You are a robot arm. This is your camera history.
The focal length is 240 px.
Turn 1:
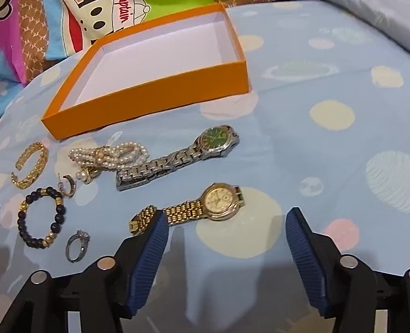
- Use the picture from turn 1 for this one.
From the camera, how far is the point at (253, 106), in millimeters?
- Around 191 mm.
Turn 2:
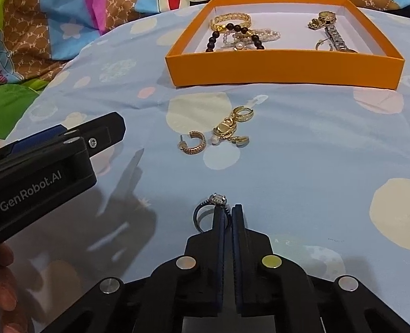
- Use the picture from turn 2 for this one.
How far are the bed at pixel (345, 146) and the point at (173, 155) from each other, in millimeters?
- Looks like 117 mm.
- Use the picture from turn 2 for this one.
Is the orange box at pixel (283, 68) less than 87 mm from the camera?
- No.
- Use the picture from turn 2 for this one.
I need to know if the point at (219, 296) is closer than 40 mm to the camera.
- No.
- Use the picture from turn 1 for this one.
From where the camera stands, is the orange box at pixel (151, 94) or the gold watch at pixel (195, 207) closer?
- the gold watch
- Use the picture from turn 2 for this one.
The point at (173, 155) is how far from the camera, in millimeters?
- Approximately 171 mm.
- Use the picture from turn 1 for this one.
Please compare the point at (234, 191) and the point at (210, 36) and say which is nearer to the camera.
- The point at (234, 191) is closest.
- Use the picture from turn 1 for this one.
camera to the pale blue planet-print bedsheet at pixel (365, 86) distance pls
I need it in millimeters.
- That's 175 mm.
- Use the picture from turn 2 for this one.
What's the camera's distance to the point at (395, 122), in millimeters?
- 141 mm, roughly.
